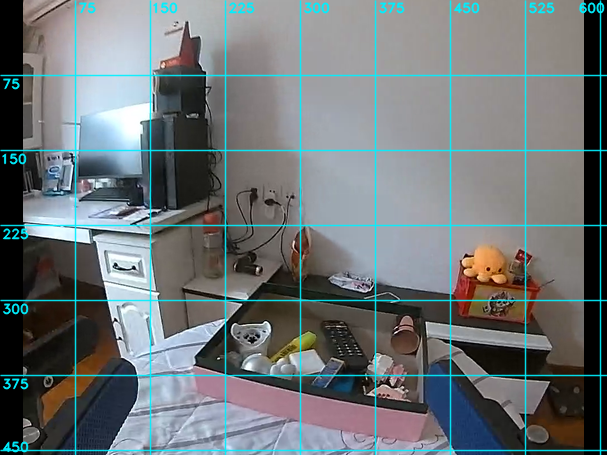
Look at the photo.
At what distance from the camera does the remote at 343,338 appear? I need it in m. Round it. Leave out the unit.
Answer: 0.5
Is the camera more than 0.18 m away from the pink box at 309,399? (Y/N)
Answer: Y
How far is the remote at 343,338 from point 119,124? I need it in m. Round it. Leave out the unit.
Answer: 1.5
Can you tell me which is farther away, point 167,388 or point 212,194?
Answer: point 212,194
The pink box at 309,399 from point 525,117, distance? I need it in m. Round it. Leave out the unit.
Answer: 1.4
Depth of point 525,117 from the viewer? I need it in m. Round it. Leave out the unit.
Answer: 1.2
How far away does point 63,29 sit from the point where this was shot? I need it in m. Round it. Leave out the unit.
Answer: 1.6
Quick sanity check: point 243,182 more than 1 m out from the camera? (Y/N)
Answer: Y
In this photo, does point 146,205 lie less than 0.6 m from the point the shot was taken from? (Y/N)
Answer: N
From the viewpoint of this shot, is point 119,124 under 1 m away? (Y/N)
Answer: N
